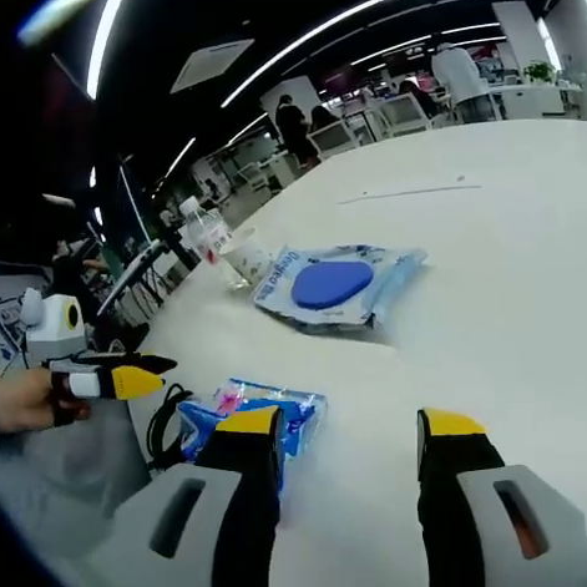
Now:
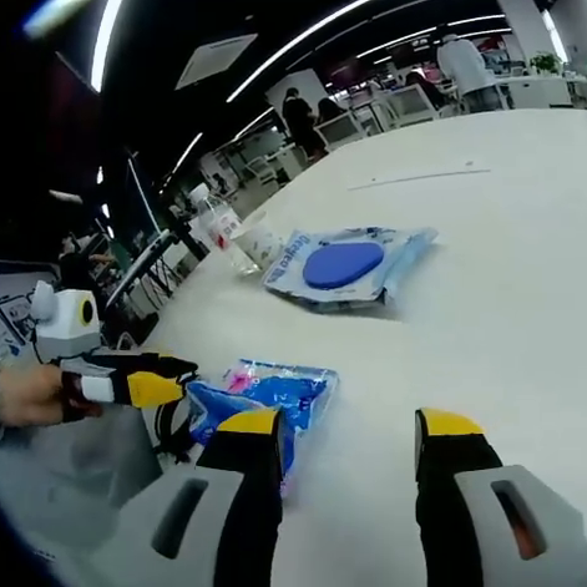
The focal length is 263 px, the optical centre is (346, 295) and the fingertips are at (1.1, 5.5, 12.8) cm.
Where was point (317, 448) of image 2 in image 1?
[306, 472]
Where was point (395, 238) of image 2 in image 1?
[385, 258]
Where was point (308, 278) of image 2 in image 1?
[297, 297]
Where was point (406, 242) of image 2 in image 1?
[396, 263]
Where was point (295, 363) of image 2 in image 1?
[284, 385]
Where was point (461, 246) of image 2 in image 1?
[451, 267]
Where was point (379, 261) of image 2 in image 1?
[368, 281]
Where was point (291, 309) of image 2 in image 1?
[280, 328]
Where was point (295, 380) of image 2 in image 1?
[284, 403]
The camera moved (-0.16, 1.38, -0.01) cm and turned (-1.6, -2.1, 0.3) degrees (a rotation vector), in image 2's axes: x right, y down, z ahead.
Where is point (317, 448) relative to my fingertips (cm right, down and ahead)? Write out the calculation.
In image 1: (306, 472)
Lens distortion: too large to triangulate
Depth by eye ~ 16.0 cm
Right of the camera ~ -2.0 cm
Down from the camera ~ 10.7 cm
Offset = (right, down, depth) - fingertips = (-2.0, 10.7, 16.0) - (1.1, 5.5, 12.8) = (-3.1, 5.2, 3.2) cm
Between the fingers? no
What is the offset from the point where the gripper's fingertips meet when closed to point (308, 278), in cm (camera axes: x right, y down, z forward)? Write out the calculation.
In image 1: (297, 297)
Lens distortion: small
Without the rotation = (297, 297) rotated by (1.6, 2.1, -0.3) degrees = (307, 290)
Disparity in y = 290 - 278 = 12 px
Pixels from centre = 290 - 295 = -5 px
Depth = (focal length * move down - pixels from centre * move ahead) / disparity = (263 * 1.38 - (-5) * (-0.01)) / 12 = (362.94 - 0.05) / 12 = 362.89 / 12 = 30.2 cm
Right of the camera = (x - centre x) * depth / focal length = (308 - 346) * 30.2 / 263 = -4.4 cm
Down from the camera = (y - centre y) * depth / focal length = (278 - 295) * 30.2 / 263 = -2.0 cm
Offset = (right, down, depth) - fingertips = (-4.4, -2.0, 30.2) - (1.1, 5.5, 12.8) = (-5.5, -7.5, 17.4) cm
Between the fingers? no
